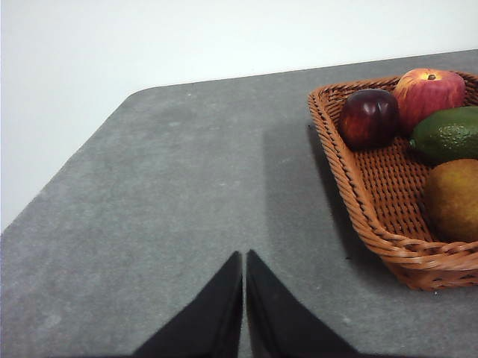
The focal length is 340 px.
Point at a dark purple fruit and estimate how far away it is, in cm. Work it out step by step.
Location: (369, 118)
Edges: (368, 89), (368, 148)
Size in the image = 148 - 89 = 59 px
True size ≈ 6.3 cm
Depth = focal length · true size / size in the image = 340 · 6.3 / 59 = 36.3 cm
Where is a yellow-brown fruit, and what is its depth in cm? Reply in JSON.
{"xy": [453, 199], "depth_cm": 23.6}
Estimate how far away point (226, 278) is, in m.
0.099
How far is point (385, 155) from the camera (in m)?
0.366
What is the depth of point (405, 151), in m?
0.366
